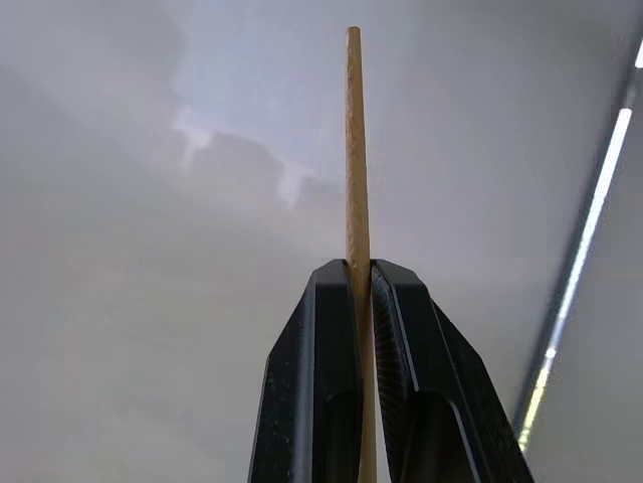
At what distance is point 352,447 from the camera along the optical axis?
0.200 feet

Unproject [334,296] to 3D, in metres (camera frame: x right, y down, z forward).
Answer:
(0.003, 0.010, 0.074)

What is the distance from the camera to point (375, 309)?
0.277 ft

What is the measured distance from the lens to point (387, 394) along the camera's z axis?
0.070m

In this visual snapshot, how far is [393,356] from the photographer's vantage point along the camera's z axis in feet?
0.229

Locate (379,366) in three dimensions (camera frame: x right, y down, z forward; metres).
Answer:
(0.012, 0.024, 0.078)

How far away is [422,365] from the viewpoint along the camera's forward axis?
6.4cm

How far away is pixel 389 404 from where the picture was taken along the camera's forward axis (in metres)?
0.069

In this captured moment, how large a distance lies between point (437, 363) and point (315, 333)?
0.067ft

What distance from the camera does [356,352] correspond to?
2.48 inches

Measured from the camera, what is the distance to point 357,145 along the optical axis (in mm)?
111

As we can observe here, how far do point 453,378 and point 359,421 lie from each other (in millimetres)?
16

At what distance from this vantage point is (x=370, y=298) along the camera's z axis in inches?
3.58

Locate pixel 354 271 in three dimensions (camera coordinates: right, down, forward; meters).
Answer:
(0.008, 0.006, 0.094)
